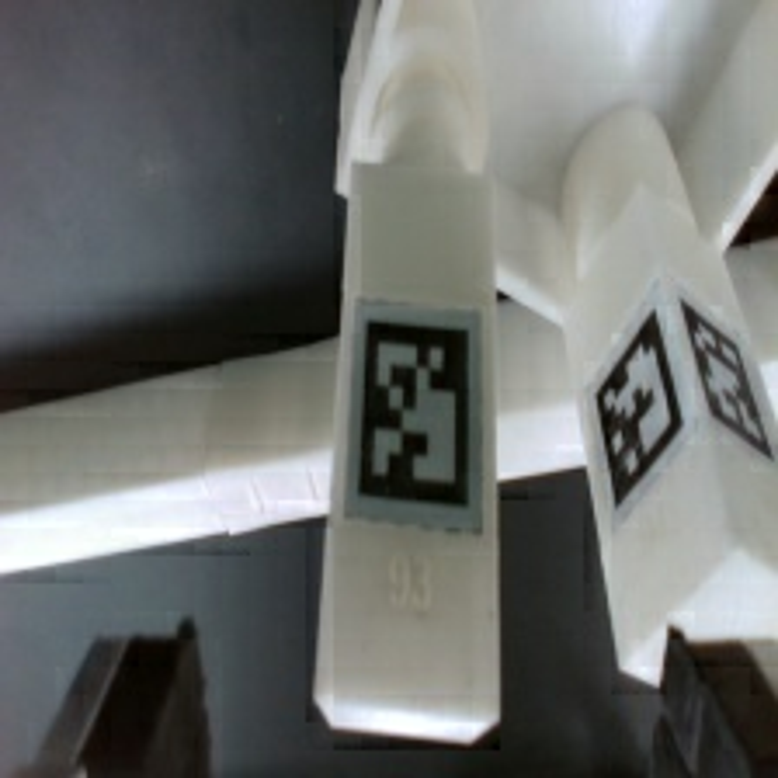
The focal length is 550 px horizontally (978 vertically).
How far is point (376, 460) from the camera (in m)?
0.100
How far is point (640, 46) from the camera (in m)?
0.153
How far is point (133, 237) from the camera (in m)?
0.185
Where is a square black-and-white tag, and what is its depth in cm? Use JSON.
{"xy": [415, 456], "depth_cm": 10.1}
